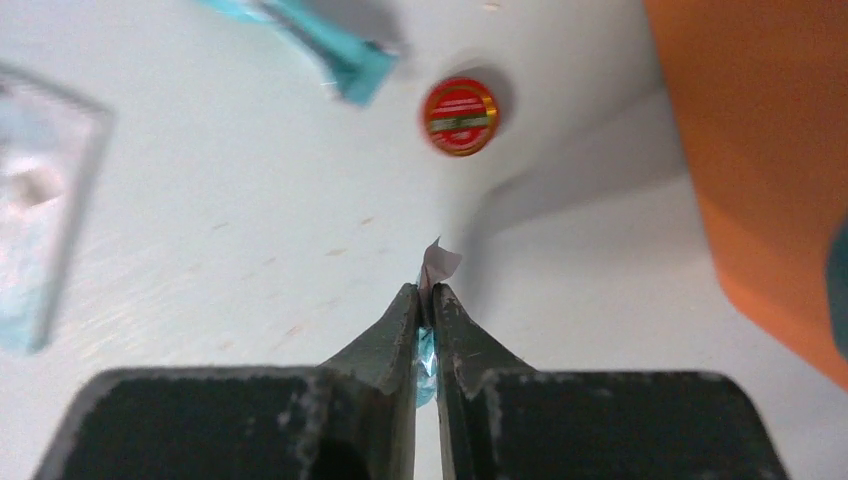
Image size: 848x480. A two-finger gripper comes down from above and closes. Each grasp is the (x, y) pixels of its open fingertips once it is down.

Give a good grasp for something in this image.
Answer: [[416, 173], [500, 54]]

